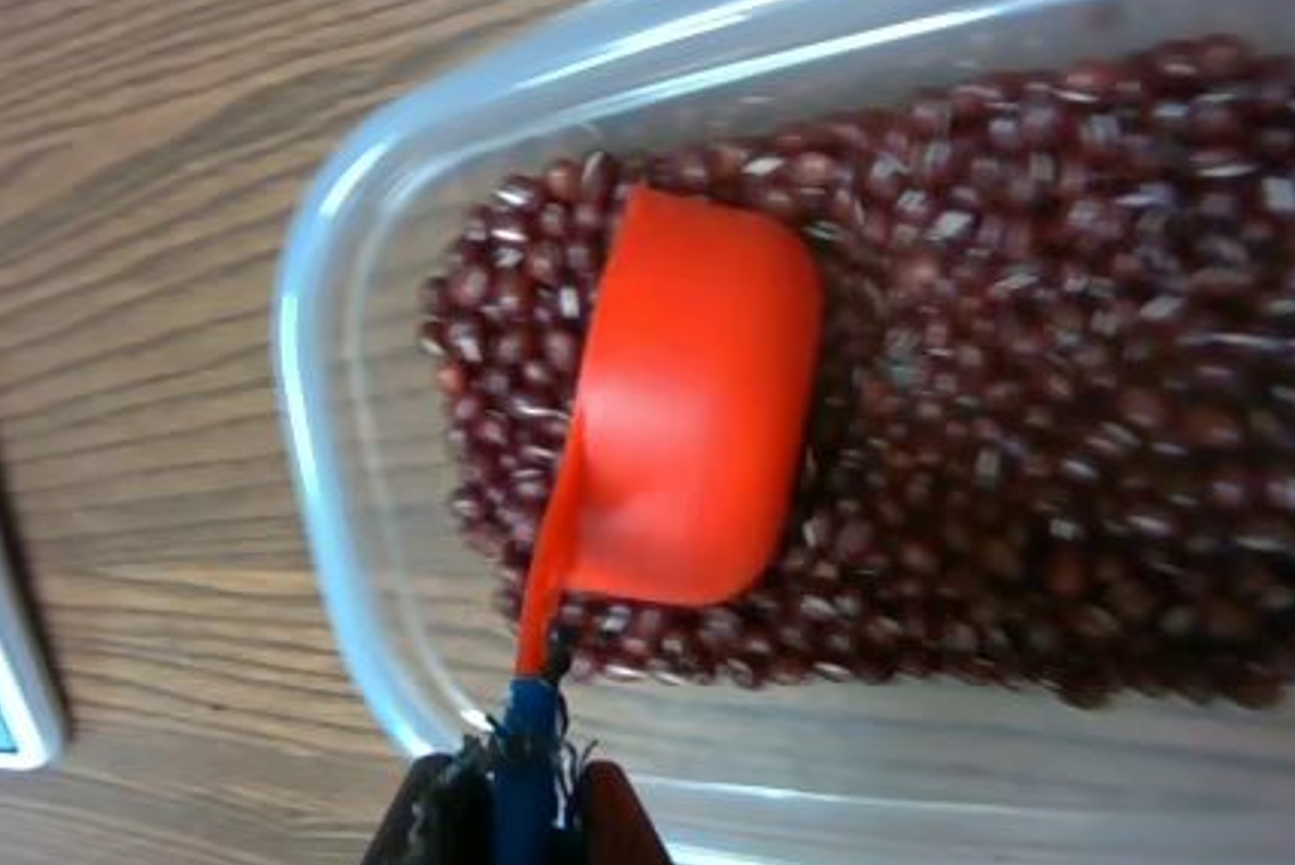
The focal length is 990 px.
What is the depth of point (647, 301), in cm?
13.7
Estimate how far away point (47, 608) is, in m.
0.308
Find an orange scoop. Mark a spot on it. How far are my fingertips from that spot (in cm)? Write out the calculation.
Where the fingertips would meet: at (547, 812), depth ≈ 9.5 cm
Orange scoop: at (696, 377), depth ≈ 13.5 cm
Ahead = object depth - fingertip depth = 13.5 - 9.5 = 4.0 cm
Right of the fingertips ≈ 2.0 cm
Down from the fingertips ≈ -4.5 cm
Total distance = √(ahead² + right² + down²) = √(4.0² + 2.0² + (-4.5)²) = 6.3 cm
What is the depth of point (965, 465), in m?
0.152
